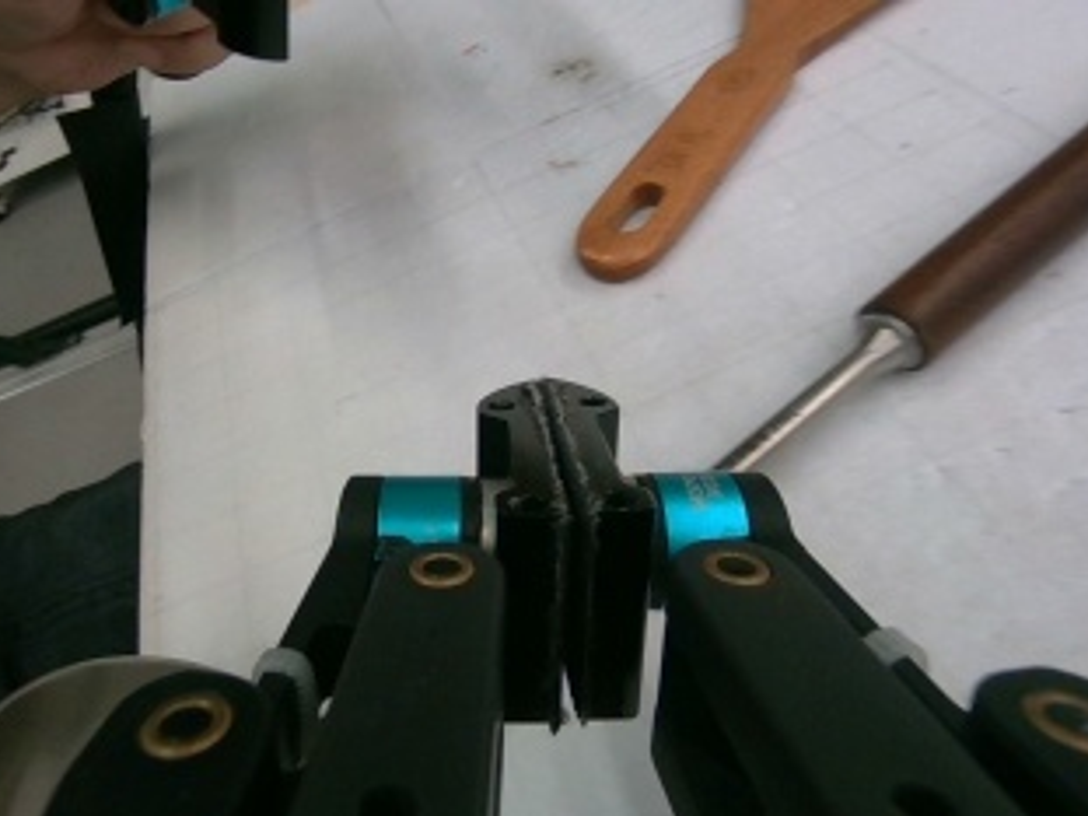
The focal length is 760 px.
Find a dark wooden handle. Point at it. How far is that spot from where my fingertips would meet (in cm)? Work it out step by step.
Where the fingertips would meet: pixel (522, 463), depth ≈ 11.2 cm
Dark wooden handle: pixel (988, 253), depth ≈ 14.9 cm
Ahead = object depth − fingertip depth = 14.9 − 11.2 = 3.7 cm
Right of the fingertips ≈ 9.5 cm
Down from the fingertips ≈ -3.9 cm
Distance = √(ahead² + right² + down²) = √(3.7² + 9.5² + (-3.9)²) = 10.9 cm
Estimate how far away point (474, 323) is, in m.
0.206
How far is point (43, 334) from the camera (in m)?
1.456
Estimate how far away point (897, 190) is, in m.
0.189
